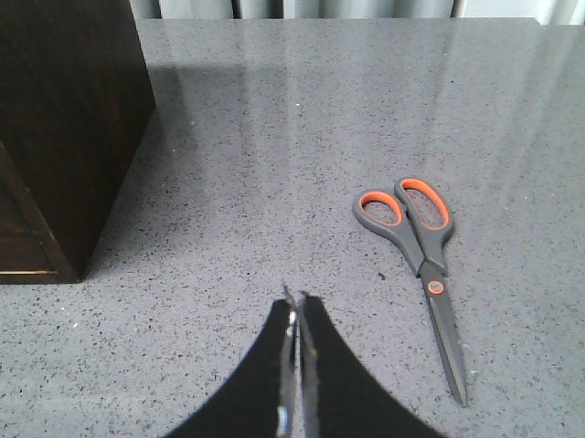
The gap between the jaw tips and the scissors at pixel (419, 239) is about 0.254m.
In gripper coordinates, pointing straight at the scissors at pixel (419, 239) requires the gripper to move down.
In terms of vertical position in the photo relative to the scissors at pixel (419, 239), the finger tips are further down.
